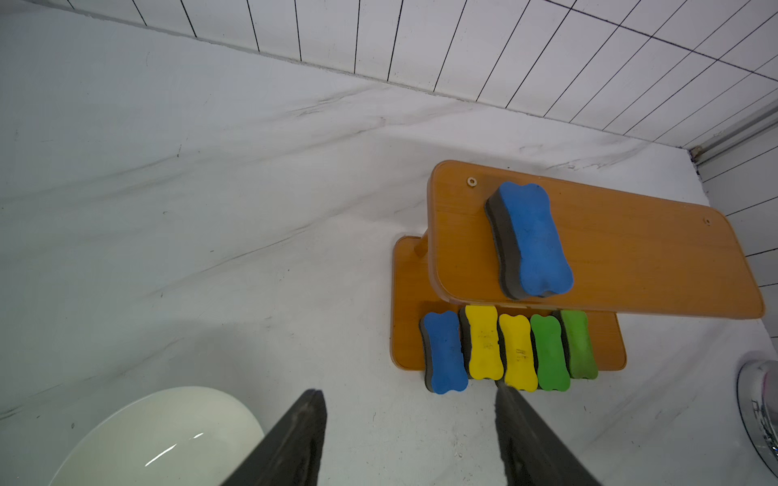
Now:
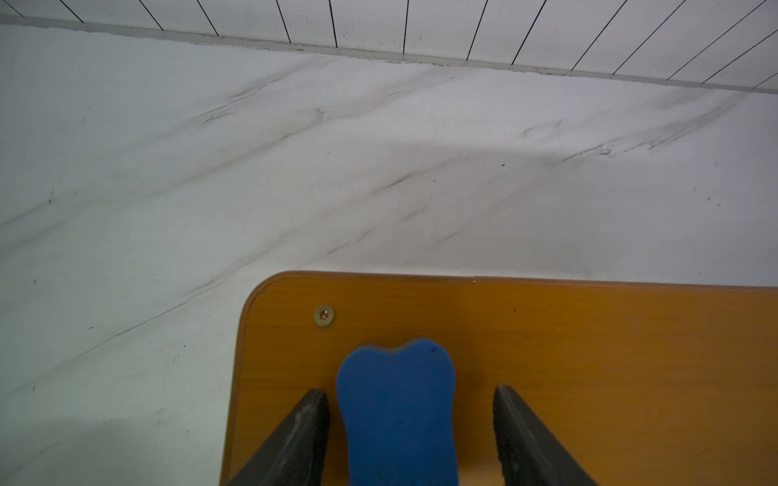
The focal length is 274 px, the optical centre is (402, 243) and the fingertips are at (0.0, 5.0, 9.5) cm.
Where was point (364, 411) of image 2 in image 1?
[514, 204]
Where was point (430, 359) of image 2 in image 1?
[537, 189]
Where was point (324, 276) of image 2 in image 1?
[469, 164]
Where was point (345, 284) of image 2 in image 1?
[479, 169]
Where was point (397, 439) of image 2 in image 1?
[530, 215]
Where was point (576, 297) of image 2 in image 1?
[587, 190]
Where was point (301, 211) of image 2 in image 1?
[373, 182]
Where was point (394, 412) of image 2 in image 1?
[526, 206]
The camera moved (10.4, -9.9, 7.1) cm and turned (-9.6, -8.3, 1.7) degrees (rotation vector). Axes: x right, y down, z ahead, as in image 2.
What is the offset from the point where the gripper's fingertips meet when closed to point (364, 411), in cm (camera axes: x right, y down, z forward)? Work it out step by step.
Same point in image 1: (514, 204)
Lens distortion: small
Without the rotation = (514, 204) rotated by (9.6, 8.3, -1.7) degrees = (568, 146)
Parallax in y = 146 − 411 = -265 px
Pixels from centre = 146 − 243 = -97 px
Depth = (focal length × move down − pixels from centre × move ahead) / parallax = (274 × (-9.9) − (-97) × 7.1) / (-265) = (-2712.6 − (-688.7)) / (-265) = -2023.9 / (-265) = 7.6 cm
Right of the camera ≈ -1.1 cm
Down from the camera ≈ 4.4 cm
Offset = (right, down, depth) − fingertips = (-1.1, 4.4, 7.6) − (0.0, 5.0, 9.5) = (-1.1, -0.6, -1.9) cm
Between the fingers? maybe
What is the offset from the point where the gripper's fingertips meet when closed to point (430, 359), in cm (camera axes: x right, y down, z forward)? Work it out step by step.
Same point in image 1: (537, 189)
Lens distortion: small
Without the rotation = (537, 189) rotated by (9.6, 8.3, -1.7) degrees = (597, 126)
Parallax in y = 126 − 359 = -233 px
Pixels from centre = 126 − 243 = -117 px
Depth = (focal length × move down − pixels from centre × move ahead) / parallax = (274 × (-9.9) − (-117) × 7.1) / (-233) = (-2712.6 − (-830.7)) / (-233) = -1881.9 / (-233) = 8.1 cm
Right of the camera ≈ 0.8 cm
Down from the camera ≈ 3.2 cm
Offset = (right, down, depth) − fingertips = (0.8, 3.2, 8.1) − (0.0, 5.0, 9.5) = (0.8, -1.8, -1.4) cm
Between the fingers? no
